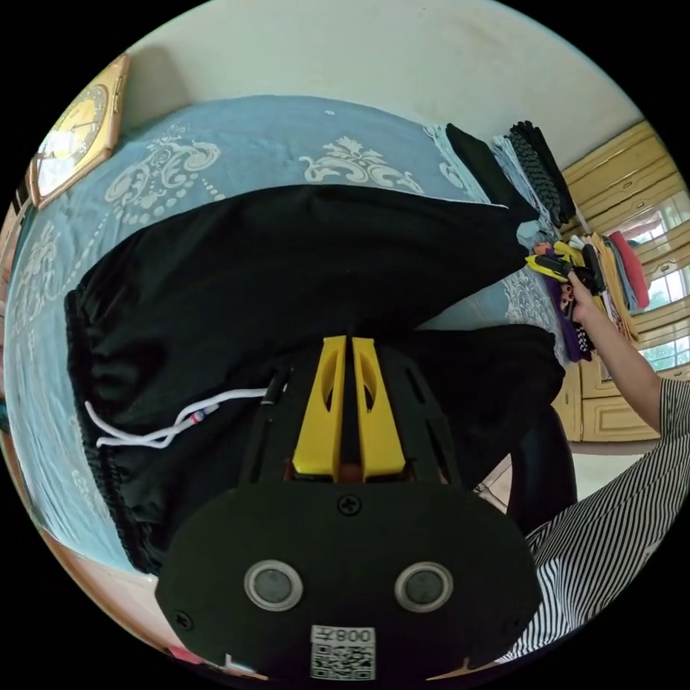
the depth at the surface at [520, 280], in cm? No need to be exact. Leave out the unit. 47
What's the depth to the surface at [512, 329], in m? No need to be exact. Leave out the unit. 0.38
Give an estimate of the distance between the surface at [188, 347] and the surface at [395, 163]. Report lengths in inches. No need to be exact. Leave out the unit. 23
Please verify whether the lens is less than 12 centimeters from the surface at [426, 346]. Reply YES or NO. NO.
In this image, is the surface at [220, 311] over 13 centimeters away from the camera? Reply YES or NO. YES.
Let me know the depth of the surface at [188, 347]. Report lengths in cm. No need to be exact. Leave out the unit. 21
